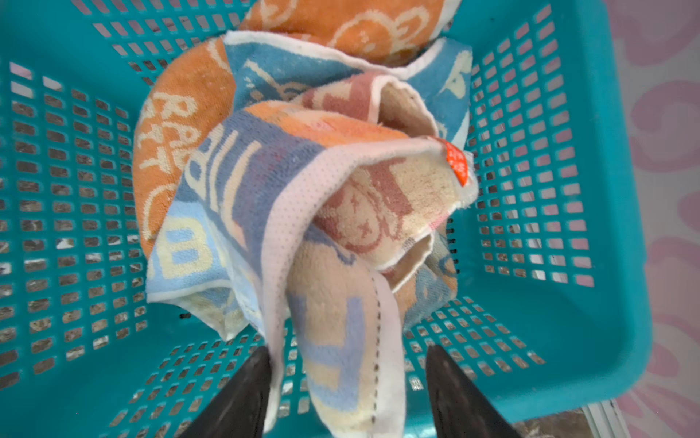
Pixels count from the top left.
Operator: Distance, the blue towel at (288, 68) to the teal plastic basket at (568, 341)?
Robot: about 22.4 cm
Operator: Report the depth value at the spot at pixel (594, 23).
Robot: about 13.6 cm
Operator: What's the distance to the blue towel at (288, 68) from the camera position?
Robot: about 14.4 cm
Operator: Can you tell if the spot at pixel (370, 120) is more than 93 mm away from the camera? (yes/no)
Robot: yes
